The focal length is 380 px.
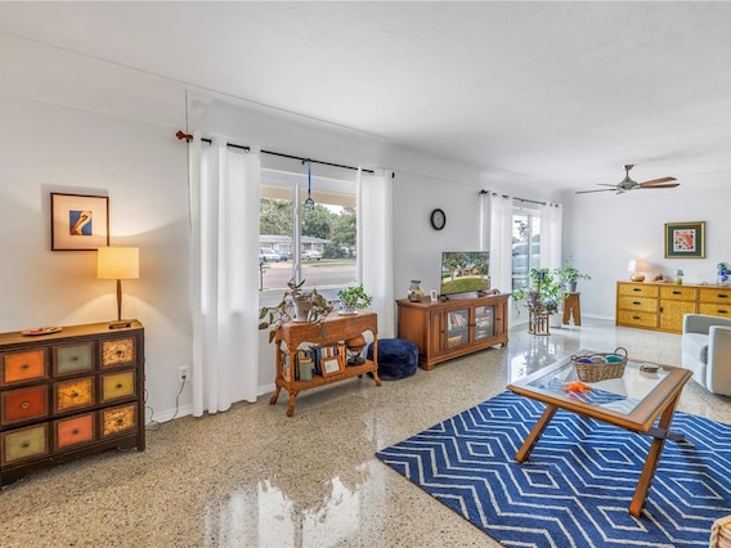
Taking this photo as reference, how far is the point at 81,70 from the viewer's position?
8.02 feet

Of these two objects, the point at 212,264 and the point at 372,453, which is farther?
the point at 212,264

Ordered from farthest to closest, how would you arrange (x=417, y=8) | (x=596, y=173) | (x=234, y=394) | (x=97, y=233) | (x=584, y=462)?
(x=596, y=173)
(x=234, y=394)
(x=97, y=233)
(x=584, y=462)
(x=417, y=8)

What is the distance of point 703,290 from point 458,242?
3.73 m

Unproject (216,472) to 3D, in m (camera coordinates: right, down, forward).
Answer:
(-0.84, 1.13, 2.22)

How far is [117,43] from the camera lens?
2.23m

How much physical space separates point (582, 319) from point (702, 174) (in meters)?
2.84

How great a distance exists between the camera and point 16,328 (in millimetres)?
2382

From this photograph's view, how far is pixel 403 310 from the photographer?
13.9 feet

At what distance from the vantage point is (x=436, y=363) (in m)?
4.11

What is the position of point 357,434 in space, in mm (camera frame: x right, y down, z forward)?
(-51, 1094, 2630)

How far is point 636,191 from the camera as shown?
20.3 feet

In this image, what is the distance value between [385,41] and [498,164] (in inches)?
131

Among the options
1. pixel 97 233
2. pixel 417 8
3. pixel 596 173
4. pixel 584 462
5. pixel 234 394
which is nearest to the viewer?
pixel 417 8

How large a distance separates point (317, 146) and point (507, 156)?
7.84 ft

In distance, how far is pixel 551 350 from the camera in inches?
187

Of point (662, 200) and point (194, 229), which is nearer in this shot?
point (194, 229)

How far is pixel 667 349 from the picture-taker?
4.71 m

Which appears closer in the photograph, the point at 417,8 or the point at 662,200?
the point at 417,8

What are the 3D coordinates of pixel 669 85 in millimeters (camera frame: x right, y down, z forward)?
(2080, -1286, 2530)

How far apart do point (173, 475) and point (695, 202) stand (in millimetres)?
7426

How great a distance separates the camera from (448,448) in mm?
2406

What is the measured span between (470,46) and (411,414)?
8.17ft
